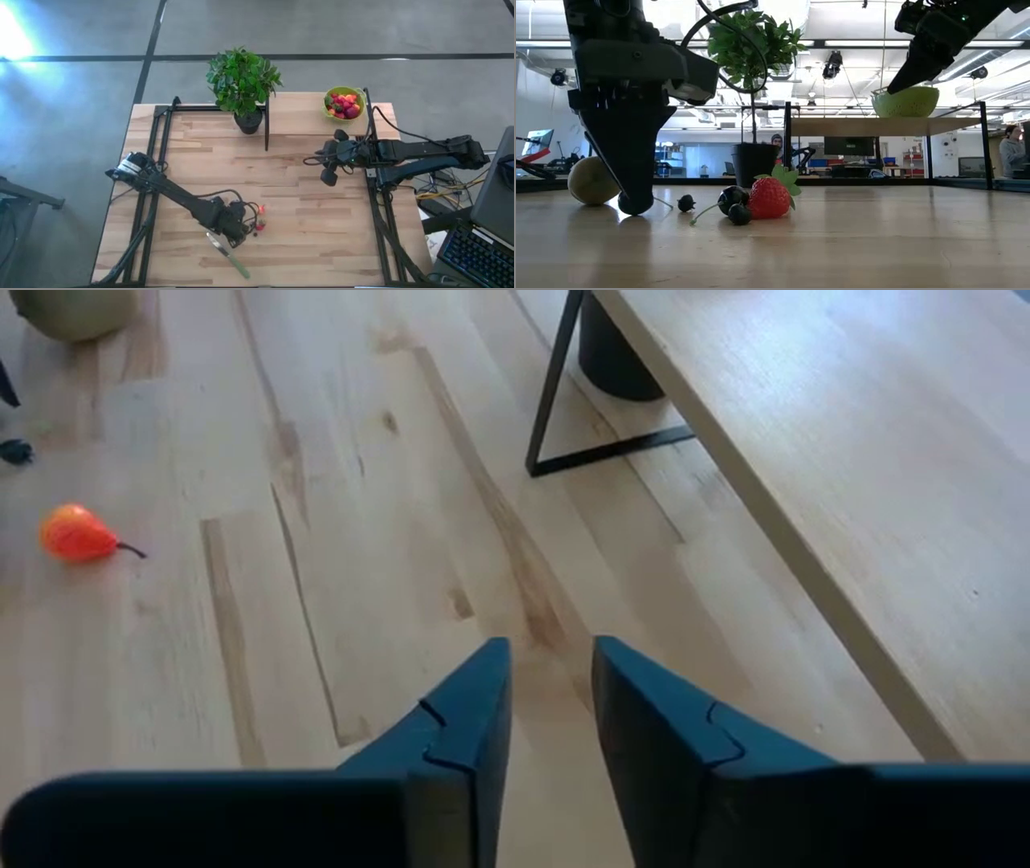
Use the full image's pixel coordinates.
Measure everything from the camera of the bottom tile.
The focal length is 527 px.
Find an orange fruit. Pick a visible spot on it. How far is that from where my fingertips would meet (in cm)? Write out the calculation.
Where the fingertips would meet: at (562, 664), depth ≈ 10.9 cm
Orange fruit: at (78, 535), depth ≈ 27.0 cm
Forward = object depth - fingertip depth = 27.0 - 10.9 = 16.1 cm
Right of the fingertips ≈ -23.7 cm
Down from the fingertips ≈ -3.9 cm
Distance = sqrt(forward^2 + right^2 + down^2) = sqrt(16.1^2 + (-23.7)^2 + (-3.9)^2) = 28.9 cm
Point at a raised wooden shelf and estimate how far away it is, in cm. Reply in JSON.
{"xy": [806, 451], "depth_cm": 17.9}
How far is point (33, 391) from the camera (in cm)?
33.5
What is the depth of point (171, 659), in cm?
26.5
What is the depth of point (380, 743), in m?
0.065
